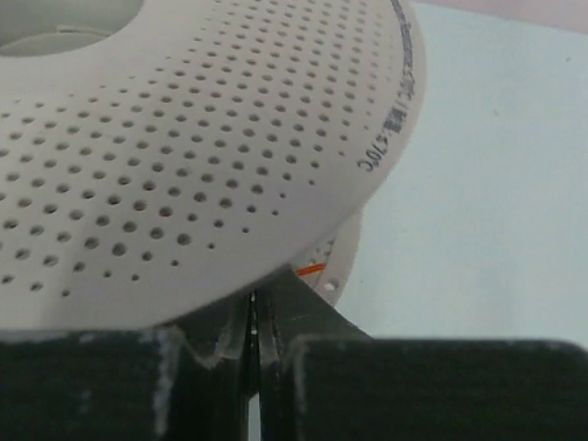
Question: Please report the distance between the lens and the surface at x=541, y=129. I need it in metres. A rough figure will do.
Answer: It's roughly 0.28 metres from the lens.

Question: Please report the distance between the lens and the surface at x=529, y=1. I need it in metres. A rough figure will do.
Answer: It's roughly 0.31 metres from the lens.

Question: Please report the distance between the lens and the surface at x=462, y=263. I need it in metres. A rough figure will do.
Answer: It's roughly 0.25 metres from the lens.

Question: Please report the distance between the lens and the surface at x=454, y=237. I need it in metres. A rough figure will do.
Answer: It's roughly 0.25 metres from the lens.

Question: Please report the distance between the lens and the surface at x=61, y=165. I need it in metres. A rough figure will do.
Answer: It's roughly 0.09 metres from the lens.

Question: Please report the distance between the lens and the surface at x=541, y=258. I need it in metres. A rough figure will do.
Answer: It's roughly 0.25 metres from the lens.

